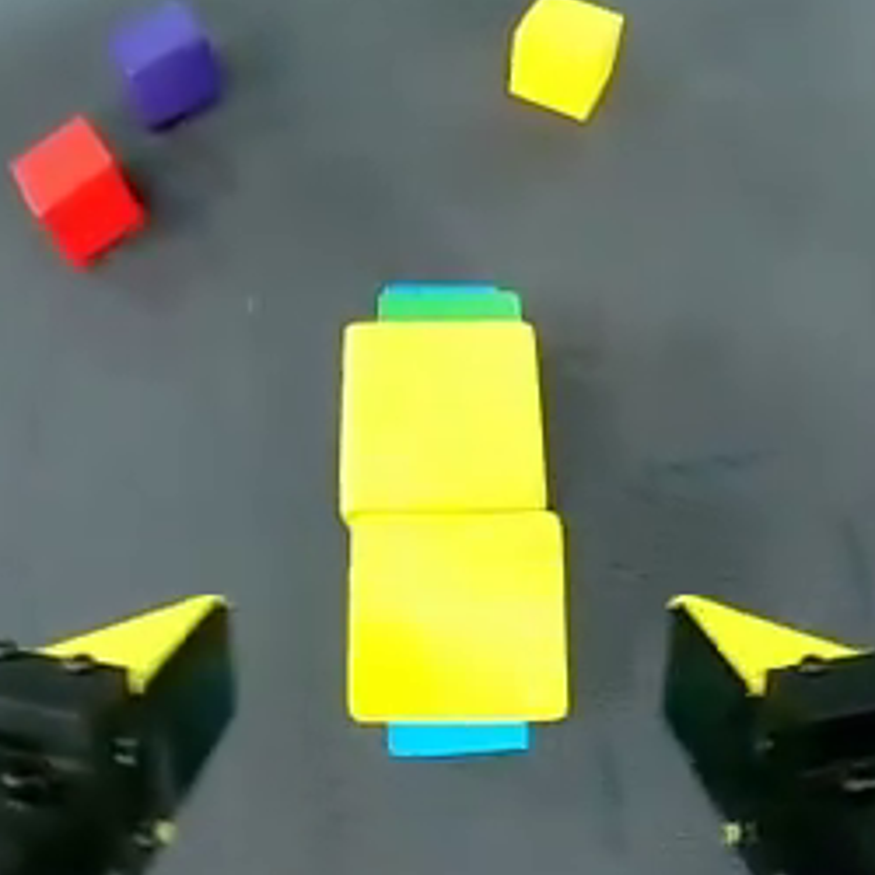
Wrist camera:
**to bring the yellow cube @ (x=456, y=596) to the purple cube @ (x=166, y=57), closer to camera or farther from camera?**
farther

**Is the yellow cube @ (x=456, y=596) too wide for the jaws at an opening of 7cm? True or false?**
false

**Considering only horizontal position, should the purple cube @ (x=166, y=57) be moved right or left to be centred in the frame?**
right

